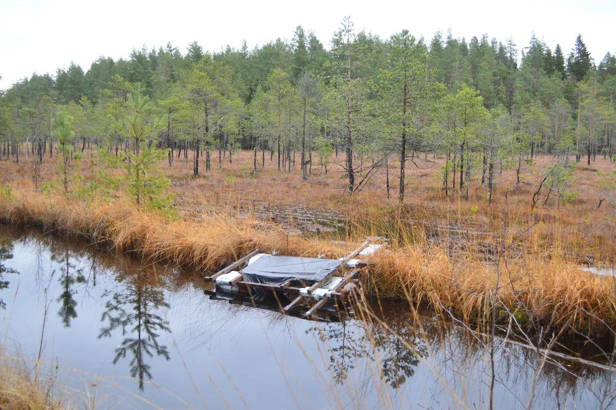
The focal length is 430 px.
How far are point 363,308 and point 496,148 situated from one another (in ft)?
45.2

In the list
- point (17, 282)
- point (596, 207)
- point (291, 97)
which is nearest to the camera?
point (17, 282)

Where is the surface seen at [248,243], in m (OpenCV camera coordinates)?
(-1.18, 0.76, 8.52)

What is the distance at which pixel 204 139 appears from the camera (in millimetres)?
28609

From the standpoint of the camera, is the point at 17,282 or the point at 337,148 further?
the point at 337,148

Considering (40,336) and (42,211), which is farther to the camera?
(42,211)

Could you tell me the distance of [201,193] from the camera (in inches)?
602

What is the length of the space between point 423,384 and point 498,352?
1.14 meters

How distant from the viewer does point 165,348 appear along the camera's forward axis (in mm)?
5438

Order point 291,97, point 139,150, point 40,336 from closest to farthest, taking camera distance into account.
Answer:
point 40,336 < point 139,150 < point 291,97

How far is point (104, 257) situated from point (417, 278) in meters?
6.62

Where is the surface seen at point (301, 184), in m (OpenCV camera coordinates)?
(-0.40, -1.18, 25.03)

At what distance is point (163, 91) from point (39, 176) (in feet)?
87.9

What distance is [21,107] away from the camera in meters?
46.1

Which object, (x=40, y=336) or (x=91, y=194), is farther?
(x=91, y=194)

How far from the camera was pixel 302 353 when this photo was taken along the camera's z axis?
17.4ft

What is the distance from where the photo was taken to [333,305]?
251 inches

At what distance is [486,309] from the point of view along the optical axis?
543cm

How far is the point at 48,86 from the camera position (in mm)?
67125

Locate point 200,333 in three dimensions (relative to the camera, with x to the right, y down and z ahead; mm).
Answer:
(-1428, 1709, 5750)

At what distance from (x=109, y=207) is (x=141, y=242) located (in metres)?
1.73

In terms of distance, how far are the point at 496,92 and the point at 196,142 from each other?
44.4 meters

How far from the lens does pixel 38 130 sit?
135 feet
